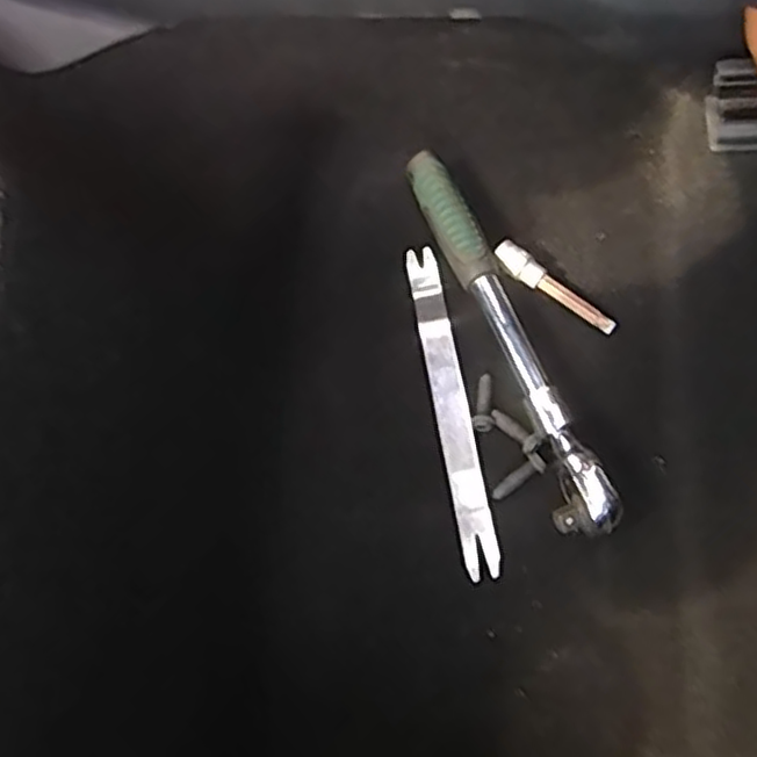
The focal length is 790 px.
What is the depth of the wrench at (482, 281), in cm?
54.4
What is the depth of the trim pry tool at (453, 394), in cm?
53.7
